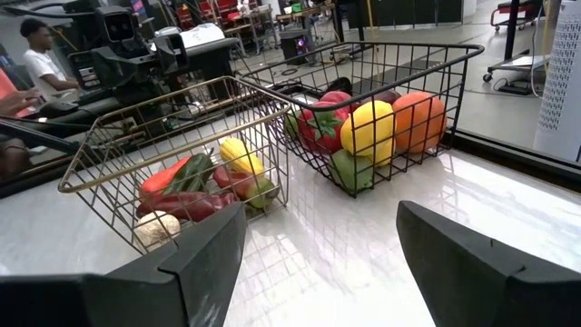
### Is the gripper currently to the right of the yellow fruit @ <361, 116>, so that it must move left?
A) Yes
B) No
B) No

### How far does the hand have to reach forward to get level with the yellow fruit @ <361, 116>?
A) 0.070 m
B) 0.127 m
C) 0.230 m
C) 0.230 m

